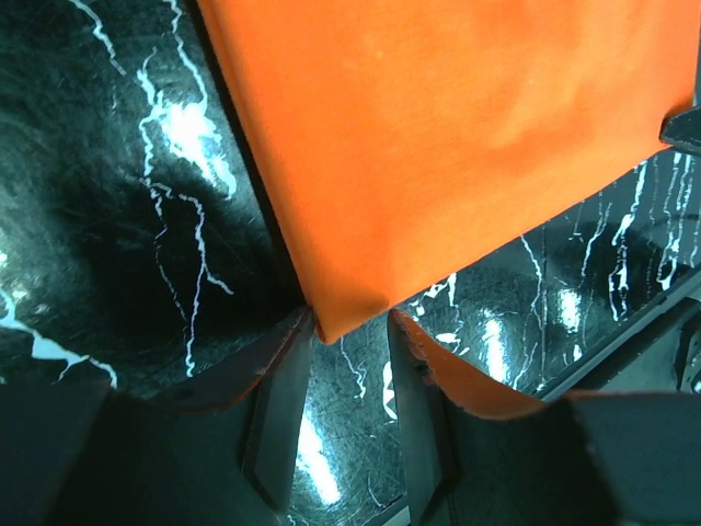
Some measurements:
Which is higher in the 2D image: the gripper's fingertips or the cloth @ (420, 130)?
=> the cloth @ (420, 130)
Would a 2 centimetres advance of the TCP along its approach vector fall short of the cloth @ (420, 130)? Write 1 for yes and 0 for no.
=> 1
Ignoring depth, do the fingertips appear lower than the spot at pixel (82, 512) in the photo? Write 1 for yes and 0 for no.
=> 0
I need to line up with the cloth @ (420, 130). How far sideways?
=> 0.023 metres to the right
